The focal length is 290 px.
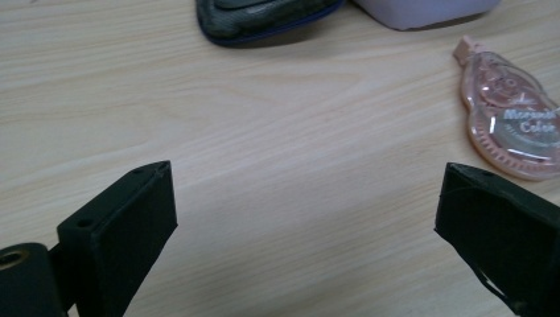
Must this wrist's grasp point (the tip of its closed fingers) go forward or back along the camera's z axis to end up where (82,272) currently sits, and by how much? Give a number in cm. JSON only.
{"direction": "back", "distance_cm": 5.5}

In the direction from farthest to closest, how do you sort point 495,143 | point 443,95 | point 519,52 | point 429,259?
point 519,52 > point 443,95 > point 495,143 > point 429,259

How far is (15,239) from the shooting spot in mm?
121

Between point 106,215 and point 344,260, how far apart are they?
9.3 cm

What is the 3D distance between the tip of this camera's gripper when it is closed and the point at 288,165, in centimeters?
3.0

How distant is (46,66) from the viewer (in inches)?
6.74

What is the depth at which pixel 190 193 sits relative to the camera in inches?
5.27

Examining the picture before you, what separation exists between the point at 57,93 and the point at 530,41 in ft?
1.008

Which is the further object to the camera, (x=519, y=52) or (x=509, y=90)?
(x=519, y=52)

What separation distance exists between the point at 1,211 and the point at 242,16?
0.509ft

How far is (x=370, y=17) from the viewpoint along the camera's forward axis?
0.206m

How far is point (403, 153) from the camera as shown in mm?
149

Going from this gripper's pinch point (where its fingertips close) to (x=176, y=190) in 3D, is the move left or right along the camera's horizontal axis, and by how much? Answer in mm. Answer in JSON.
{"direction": "left", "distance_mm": 58}

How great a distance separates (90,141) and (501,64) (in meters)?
0.229

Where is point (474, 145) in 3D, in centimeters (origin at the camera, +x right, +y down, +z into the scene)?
(10.3, -0.7, 15.1)

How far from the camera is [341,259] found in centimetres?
12.1

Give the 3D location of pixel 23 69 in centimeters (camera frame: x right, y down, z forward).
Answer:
(-15.3, -5.3, 16.9)

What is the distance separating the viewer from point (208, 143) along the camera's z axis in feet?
0.485

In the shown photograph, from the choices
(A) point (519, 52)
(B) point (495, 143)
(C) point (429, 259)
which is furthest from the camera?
(A) point (519, 52)

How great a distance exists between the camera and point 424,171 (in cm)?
14.4

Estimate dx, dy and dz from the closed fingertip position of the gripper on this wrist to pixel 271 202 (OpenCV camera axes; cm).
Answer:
(-1.4, 1.3, 2.0)

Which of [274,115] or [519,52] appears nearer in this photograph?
[274,115]

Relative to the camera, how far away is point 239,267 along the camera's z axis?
0.388 ft

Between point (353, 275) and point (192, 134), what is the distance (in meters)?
0.103

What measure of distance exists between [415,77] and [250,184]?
123mm

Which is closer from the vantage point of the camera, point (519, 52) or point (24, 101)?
point (24, 101)

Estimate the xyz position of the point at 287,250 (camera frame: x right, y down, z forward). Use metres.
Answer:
(0.003, 0.039, 0.122)
